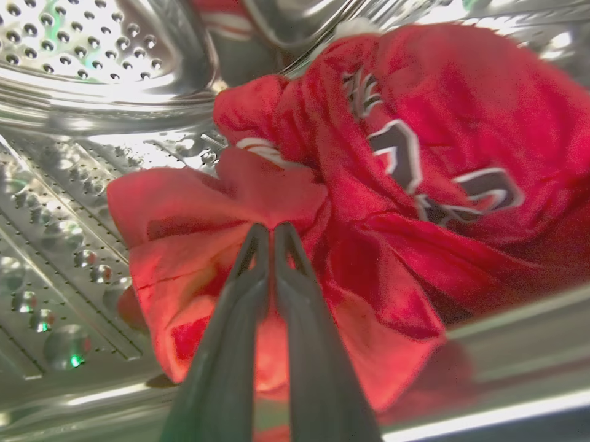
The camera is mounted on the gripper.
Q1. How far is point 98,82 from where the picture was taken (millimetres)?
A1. 261

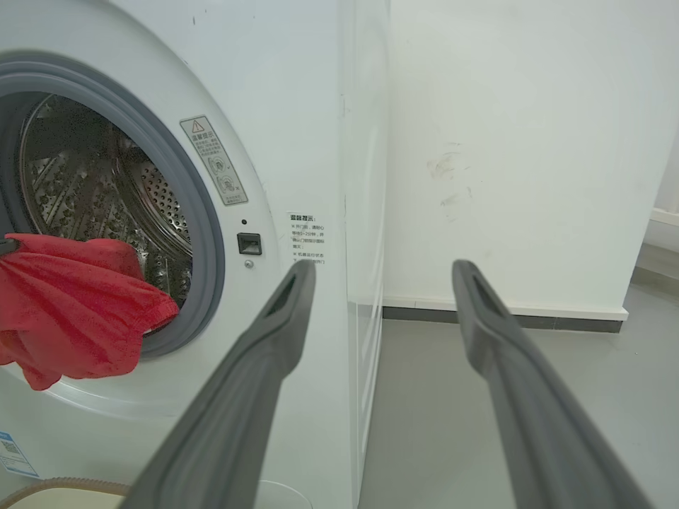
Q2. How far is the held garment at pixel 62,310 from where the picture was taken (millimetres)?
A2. 331

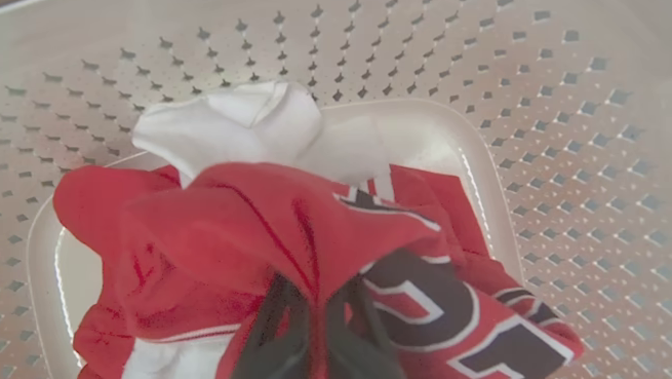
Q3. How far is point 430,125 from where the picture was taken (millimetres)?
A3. 273

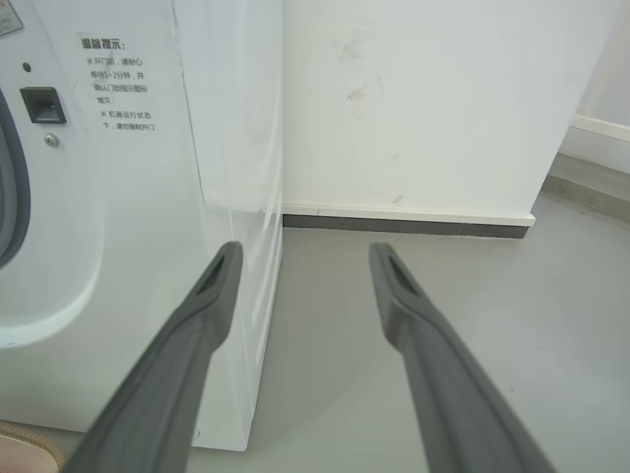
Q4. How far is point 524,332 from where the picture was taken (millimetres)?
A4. 679

